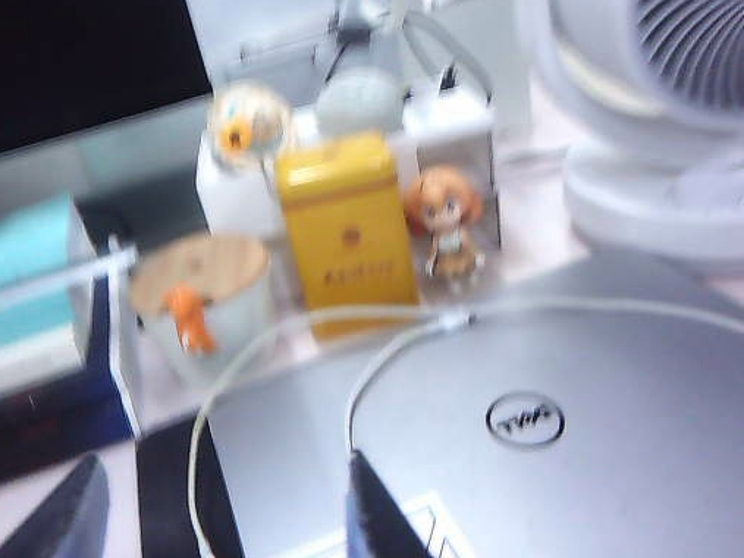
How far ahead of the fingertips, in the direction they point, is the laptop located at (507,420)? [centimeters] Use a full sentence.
Along the gripper's pointing direction, the laptop located at (507,420) lies ahead of the fingertips by 19.1 centimeters.

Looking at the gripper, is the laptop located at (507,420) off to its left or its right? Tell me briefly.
The laptop located at (507,420) lies to the gripper's right.

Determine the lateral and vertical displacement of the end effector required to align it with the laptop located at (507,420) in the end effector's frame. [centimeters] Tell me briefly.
Go 12.1 centimeters right and 21.1 centimeters down.

